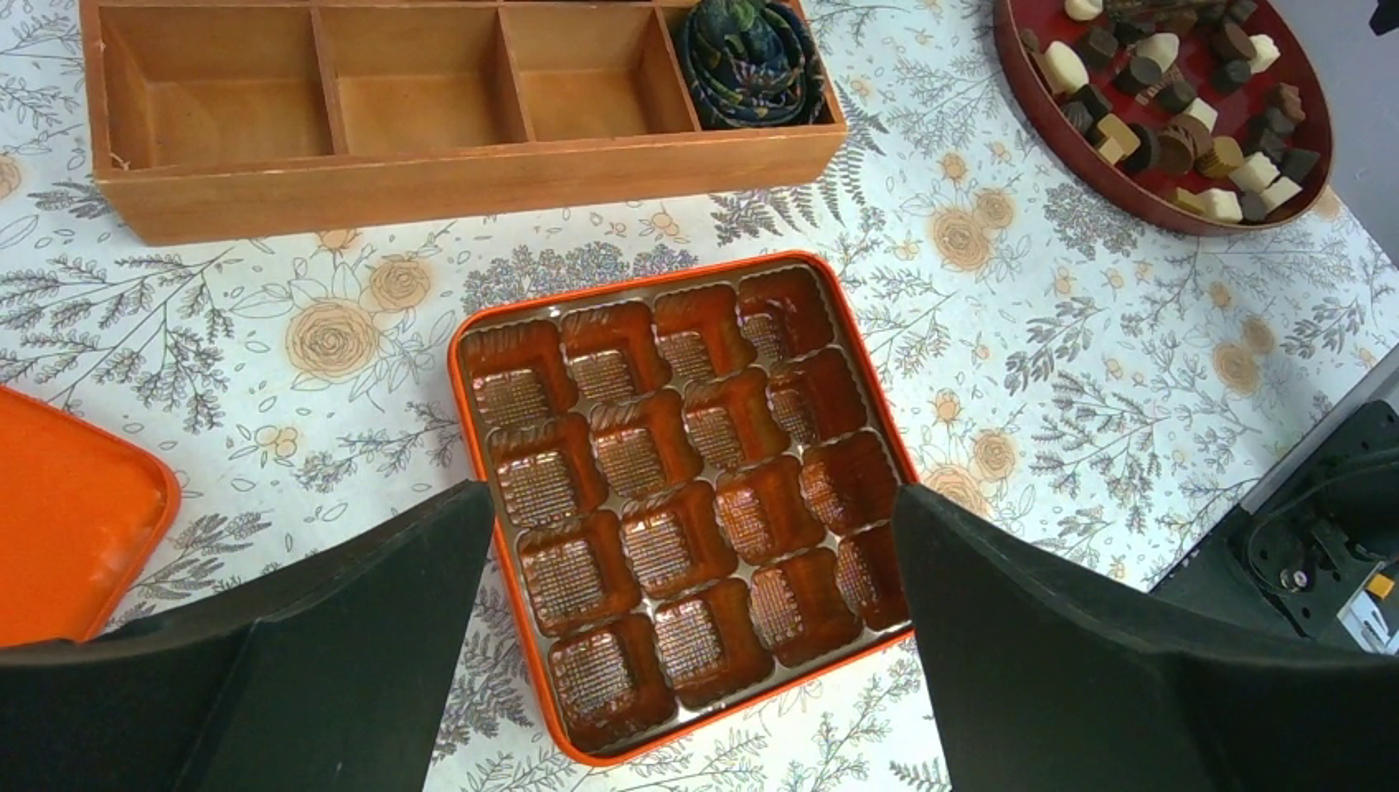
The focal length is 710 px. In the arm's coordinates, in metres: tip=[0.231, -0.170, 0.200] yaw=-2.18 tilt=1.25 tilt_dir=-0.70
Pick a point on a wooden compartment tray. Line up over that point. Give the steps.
Wooden compartment tray: pixel (299, 116)
Where the gripper would land: (587, 589)
Error right in the image ~ -0.158 m
Error up in the image ~ 0.224 m
Image right, in the arm's axes = (cos(yaw), sin(yaw)) = (cos(-2.18), sin(-2.18)) = (-0.572, -0.820)
Image up, in the arm's axes = (-sin(yaw), cos(yaw)) = (0.820, -0.572)
Move = error right * image right + error up * image up = -0.158 * (-0.572, -0.820) + 0.224 * (0.820, -0.572) = (0.274, 0.001) m
Target = tip + move = (0.231, -0.170) + (0.274, 0.001) = (0.505, -0.169) m
Distance to move = sqrt(0.274**2 + 0.001**2) = 0.274 m
Lined up already (within 0.02 m)? 0.274 >= 0.02, so no
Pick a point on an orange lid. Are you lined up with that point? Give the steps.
Orange lid: pixel (89, 494)
Where the gripper would land: (587, 589)
Error right in the image ~ -0.197 m
Error up in the image ~ 0.029 m
Image right, in the arm's axes = (cos(yaw), sin(yaw)) = (cos(-2.18), sin(-2.18)) = (-0.572, -0.820)
Image up, in the arm's axes = (-sin(yaw), cos(yaw)) = (0.820, -0.572)
Move = error right * image right + error up * image up = -0.197 * (-0.572, -0.820) + 0.029 * (0.820, -0.572) = (0.136, 0.145) m
Target = tip + move = (0.231, -0.170) + (0.136, 0.145) = (0.367, -0.025) m
Distance to move = sqrt(0.136**2 + 0.145**2) = 0.199 m
Lined up (within 0.02 m)? 0.199 >= 0.02, so no
